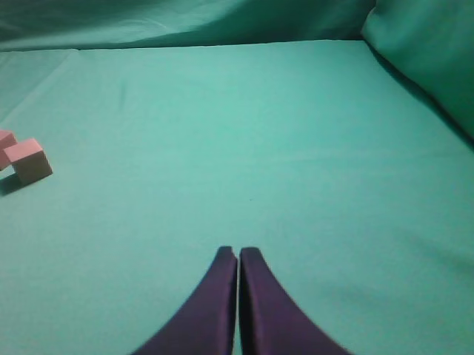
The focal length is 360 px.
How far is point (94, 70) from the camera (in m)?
0.573
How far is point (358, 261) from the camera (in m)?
0.265
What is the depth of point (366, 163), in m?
0.353
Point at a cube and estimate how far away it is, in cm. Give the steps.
Pixel: (27, 157)
Edges: (20, 142), (36, 179)
Span in the image = √((36 − 20)² + (179 − 142)²) = 40 px
True span ≈ 4.0 cm
Depth = focal length × true span / span in the image = 360 × 4.0 / 40 = 36.0 cm
